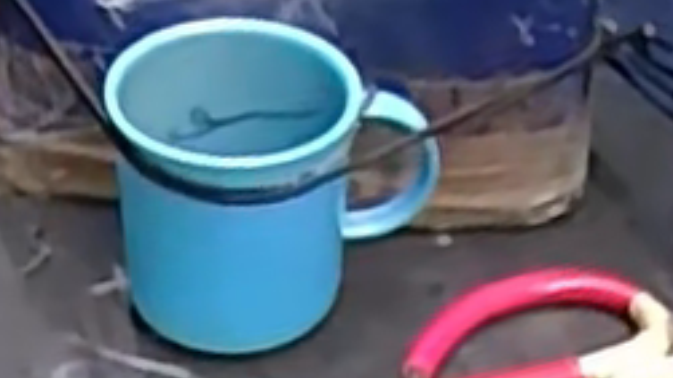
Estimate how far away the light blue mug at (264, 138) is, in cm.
52.9
